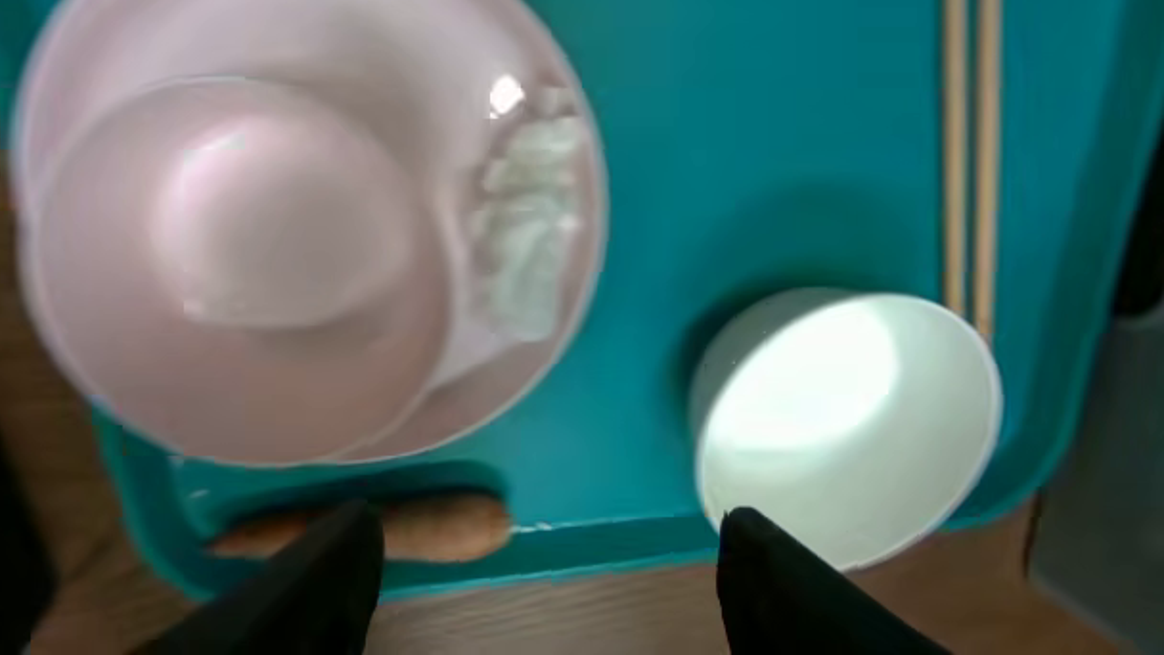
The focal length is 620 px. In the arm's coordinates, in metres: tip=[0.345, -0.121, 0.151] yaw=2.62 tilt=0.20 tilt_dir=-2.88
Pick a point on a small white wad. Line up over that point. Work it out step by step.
Small white wad: pixel (521, 225)
Where the gripper would land: (497, 293)
Gap right in the picture ≈ 0.009 m
Gap up in the picture ≈ 0.023 m
Picture right, in the arm's axes = (cos(yaw), sin(yaw)) = (cos(2.62), sin(2.62)) = (-0.867, 0.498)
Picture up, in the arm's axes = (-sin(yaw), cos(yaw)) = (-0.498, -0.867)
Move = gap right × picture right + gap up × picture up = 0.009 × (-0.867, 0.498) + 0.023 × (-0.498, -0.867) = (-0.019, -0.015) m
New position = tip + move = (0.345, -0.121) + (-0.019, -0.015) = (0.326, -0.136) m
Length of the move = √((-0.019)² + (-0.015)²) = 0.024 m
Already lined up (within 0.02 m)? 0.024 ≥ 0.02, so no
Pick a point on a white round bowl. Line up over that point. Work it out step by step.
White round bowl: pixel (849, 426)
Where the gripper would land: (497, 293)
Gap right in the picture ≈ 0.155 m
Gap up in the picture ≈ -0.070 m
Picture right, in the arm's axes = (cos(yaw), sin(yaw)) = (cos(2.62), sin(2.62)) = (-0.867, 0.498)
Picture up, in the arm's axes = (-sin(yaw), cos(yaw)) = (-0.498, -0.867)
Move = gap right × picture right + gap up × picture up = 0.155 × (-0.867, 0.498) + (-0.070) × (-0.498, -0.867) = (-0.100, 0.138) m
New position = tip + move = (0.345, -0.121) + (-0.100, 0.138) = (0.245, 0.017) m
Length of the move = √((-0.100)² + 0.138²) = 0.170 m
Already lined up (within 0.02 m)? 0.170 ≥ 0.02, so no
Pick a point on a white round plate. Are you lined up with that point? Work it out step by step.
White round plate: pixel (535, 98)
Where the gripper would land: (497, 293)
Gap right in the picture ≈ 0.013 m
Gap up in the picture ≈ 0.065 m
Picture right, in the arm's axes = (cos(yaw), sin(yaw)) = (cos(2.62), sin(2.62)) = (-0.867, 0.498)
Picture up, in the arm's axes = (-sin(yaw), cos(yaw)) = (-0.498, -0.867)
Move = gap right × picture right + gap up × picture up = 0.013 × (-0.867, 0.498) + 0.065 × (-0.498, -0.867) = (-0.044, -0.050) m
New position = tip + move = (0.345, -0.121) + (-0.044, -0.050) = (0.301, -0.171) m
Length of the move = √((-0.044)² + (-0.050)²) = 0.067 m
Lined up (within 0.02 m)? 0.067 ≥ 0.02, so no
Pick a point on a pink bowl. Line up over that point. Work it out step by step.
Pink bowl: pixel (226, 215)
Where the gripper would land: (497, 293)
Gap right in the picture ≈ -0.092 m
Gap up in the picture ≈ 0.026 m
Picture right, in the arm's axes = (cos(yaw), sin(yaw)) = (cos(2.62), sin(2.62)) = (-0.867, 0.498)
Picture up, in the arm's axes = (-sin(yaw), cos(yaw)) = (-0.498, -0.867)
Move = gap right × picture right + gap up × picture up = -0.092 × (-0.867, 0.498) + 0.026 × (-0.498, -0.867) = (0.067, -0.068) m
New position = tip + move = (0.345, -0.121) + (0.067, -0.068) = (0.412, -0.189) m
Length of the move = √(0.067² + (-0.068)²) = 0.095 m
Already lined up (within 0.02 m)? 0.095 ≥ 0.02, so no
